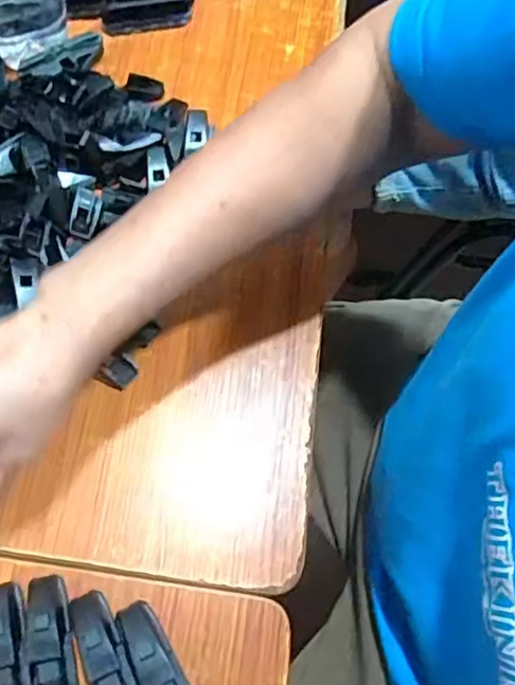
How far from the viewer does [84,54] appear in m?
0.492

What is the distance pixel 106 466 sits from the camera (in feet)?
1.200

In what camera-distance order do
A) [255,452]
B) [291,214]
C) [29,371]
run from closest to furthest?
1. [29,371]
2. [291,214]
3. [255,452]

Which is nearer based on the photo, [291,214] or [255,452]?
[291,214]

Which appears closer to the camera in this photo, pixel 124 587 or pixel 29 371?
pixel 29 371

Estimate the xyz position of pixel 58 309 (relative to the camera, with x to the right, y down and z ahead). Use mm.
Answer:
(-101, -16, 300)

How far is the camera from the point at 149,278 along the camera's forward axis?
0.305 metres

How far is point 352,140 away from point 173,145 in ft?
0.605

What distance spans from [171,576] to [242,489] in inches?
2.52

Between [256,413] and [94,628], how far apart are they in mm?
153

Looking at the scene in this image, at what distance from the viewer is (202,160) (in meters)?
0.322

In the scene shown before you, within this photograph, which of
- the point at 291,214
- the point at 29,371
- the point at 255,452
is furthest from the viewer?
the point at 255,452

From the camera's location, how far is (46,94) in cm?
46.8

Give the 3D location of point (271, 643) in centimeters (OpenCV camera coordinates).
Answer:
(0.6, 16.4, 33.2)

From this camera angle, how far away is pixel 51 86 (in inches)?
19.02

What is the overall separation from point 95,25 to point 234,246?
323 millimetres

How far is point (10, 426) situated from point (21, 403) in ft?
0.040

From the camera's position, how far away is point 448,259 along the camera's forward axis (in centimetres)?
92.3

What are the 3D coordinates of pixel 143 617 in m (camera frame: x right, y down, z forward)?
(-0.063, 0.148, 0.321)

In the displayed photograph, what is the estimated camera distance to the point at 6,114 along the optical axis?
1.439ft

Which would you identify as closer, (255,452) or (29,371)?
(29,371)

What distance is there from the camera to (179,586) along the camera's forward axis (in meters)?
0.339

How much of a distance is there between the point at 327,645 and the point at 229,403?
212 mm
